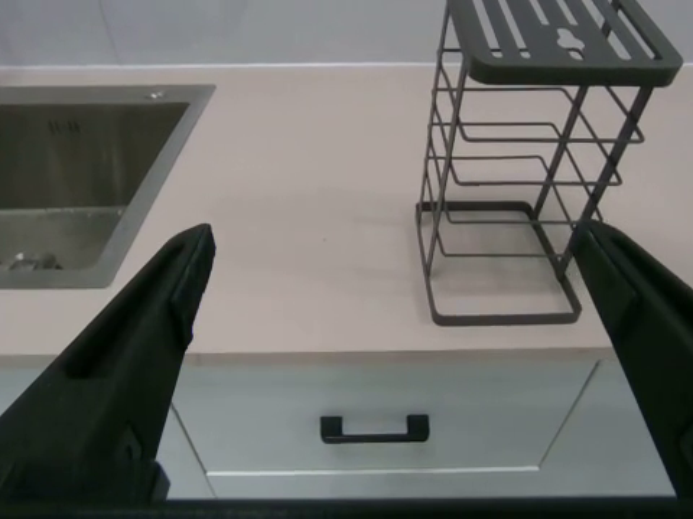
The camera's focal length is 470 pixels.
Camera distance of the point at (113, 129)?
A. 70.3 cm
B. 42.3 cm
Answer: A
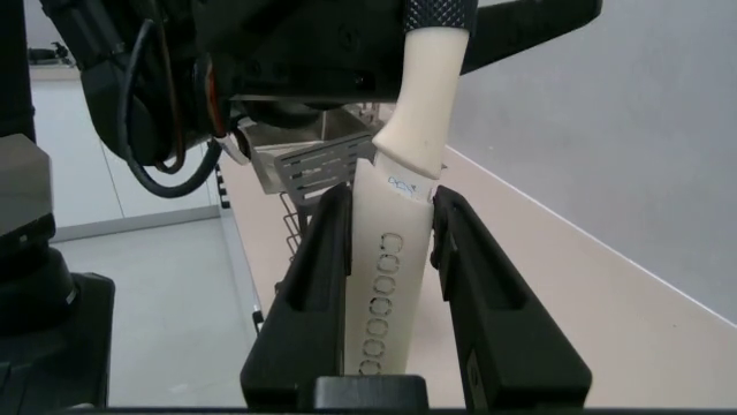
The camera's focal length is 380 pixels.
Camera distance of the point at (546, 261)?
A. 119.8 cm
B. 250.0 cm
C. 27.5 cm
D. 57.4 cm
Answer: D
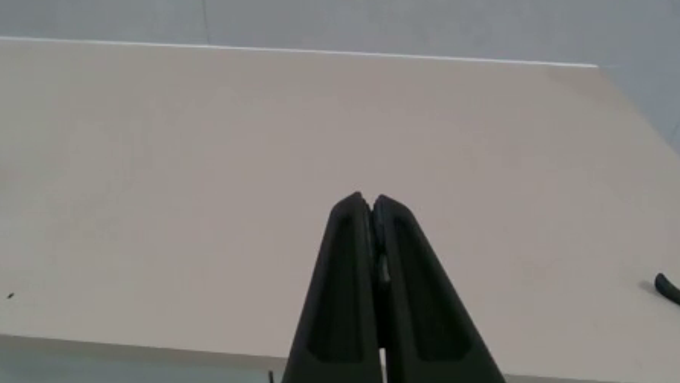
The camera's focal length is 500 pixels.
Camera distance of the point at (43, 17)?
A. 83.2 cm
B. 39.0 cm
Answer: A
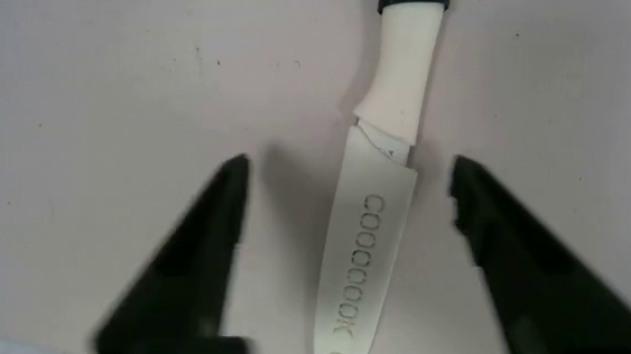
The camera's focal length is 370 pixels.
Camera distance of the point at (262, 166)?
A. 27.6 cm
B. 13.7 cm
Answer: B
